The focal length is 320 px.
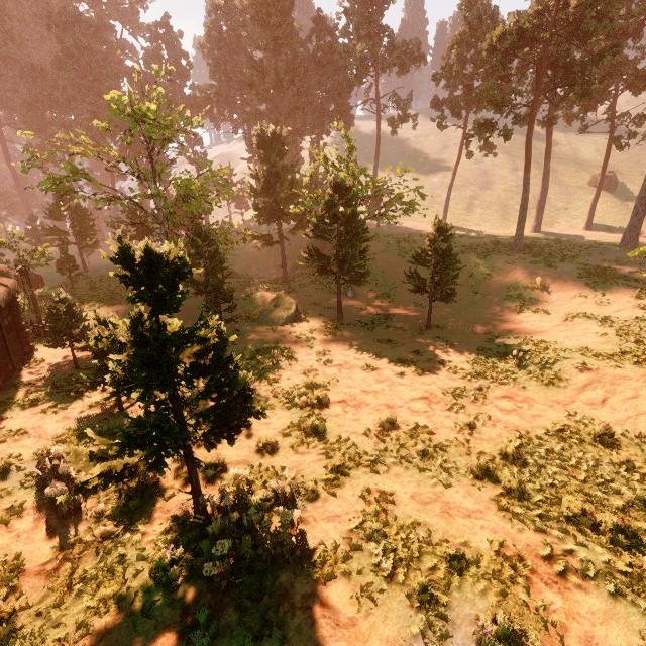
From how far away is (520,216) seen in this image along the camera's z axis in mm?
26359

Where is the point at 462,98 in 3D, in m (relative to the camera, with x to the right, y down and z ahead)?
(15.08, -24.23, 34.84)

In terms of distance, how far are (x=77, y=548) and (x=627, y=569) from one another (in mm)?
10687

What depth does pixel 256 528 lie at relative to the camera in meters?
7.09

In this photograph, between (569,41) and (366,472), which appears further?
(569,41)

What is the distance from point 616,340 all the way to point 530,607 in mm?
13745

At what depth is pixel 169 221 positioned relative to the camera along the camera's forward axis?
23.8m

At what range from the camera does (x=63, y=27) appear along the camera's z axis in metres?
39.7

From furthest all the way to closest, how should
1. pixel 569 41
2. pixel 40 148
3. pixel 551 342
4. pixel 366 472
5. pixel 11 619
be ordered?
pixel 40 148 → pixel 569 41 → pixel 551 342 → pixel 366 472 → pixel 11 619

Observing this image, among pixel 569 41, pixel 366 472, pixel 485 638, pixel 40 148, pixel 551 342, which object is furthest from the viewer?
pixel 40 148

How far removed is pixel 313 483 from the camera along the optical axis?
7.92 metres

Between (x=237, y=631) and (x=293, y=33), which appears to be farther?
(x=293, y=33)

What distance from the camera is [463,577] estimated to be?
233 inches

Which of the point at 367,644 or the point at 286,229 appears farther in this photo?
the point at 286,229

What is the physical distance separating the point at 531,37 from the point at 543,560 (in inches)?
1209

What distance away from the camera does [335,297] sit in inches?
1037

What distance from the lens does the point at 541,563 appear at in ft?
20.1

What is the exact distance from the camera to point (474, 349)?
15.9 meters

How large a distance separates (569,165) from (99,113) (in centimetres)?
8037

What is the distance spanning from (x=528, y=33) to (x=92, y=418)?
3412cm

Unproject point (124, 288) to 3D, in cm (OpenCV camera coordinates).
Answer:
(-1776, -312, 2892)

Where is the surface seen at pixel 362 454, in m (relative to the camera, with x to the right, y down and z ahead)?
(1.11, 3.67, 8.99)

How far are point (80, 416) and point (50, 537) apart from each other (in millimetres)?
5206
